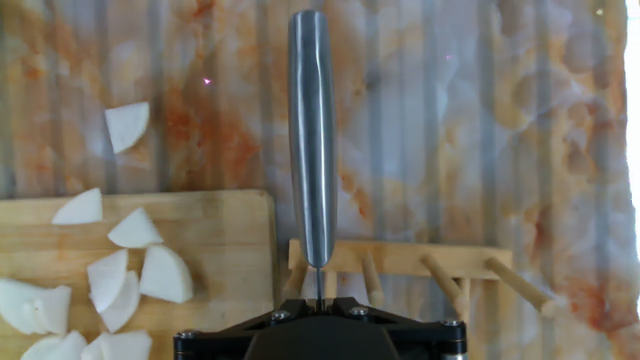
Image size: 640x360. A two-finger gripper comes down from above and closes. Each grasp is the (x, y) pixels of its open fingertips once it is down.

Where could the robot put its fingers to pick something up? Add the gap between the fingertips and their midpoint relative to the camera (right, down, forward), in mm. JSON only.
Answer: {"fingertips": [[75, 245], [86, 166]], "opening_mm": 57, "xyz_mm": [-173, 14, 322]}

